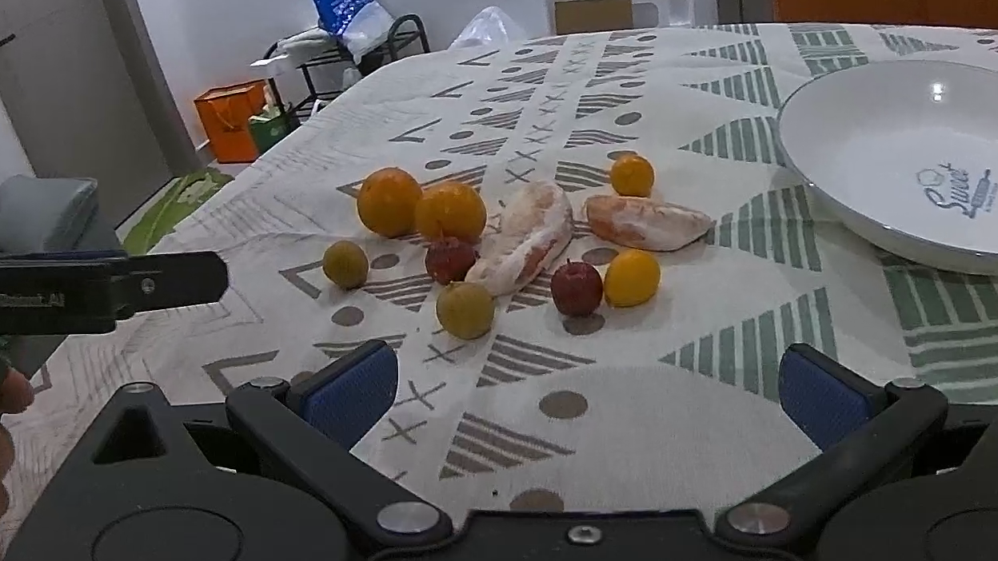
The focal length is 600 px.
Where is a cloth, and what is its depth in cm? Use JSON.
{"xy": [649, 406], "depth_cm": 21.5}
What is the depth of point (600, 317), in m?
0.26
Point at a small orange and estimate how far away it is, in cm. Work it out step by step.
Location: (388, 200)
Opposite edges: (379, 233), (397, 167)
Span in pixels = √((397 - 379)² + (233 - 167)²) = 68 px
Actual span ≈ 4.0 cm
Depth = focal length · actual span / span in pixels = 600 · 4.0 / 68 = 35.3 cm
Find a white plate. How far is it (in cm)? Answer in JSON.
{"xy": [960, 168], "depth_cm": 29.8}
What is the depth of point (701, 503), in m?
0.17
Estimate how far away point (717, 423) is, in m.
0.20
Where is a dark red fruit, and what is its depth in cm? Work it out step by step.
Location: (574, 287)
Opposite edges: (576, 261), (576, 316)
Span in pixels = 316 - 261 = 55 px
Actual span ≈ 2.4 cm
Depth = focal length · actual span / span in pixels = 600 · 2.4 / 55 = 26.2 cm
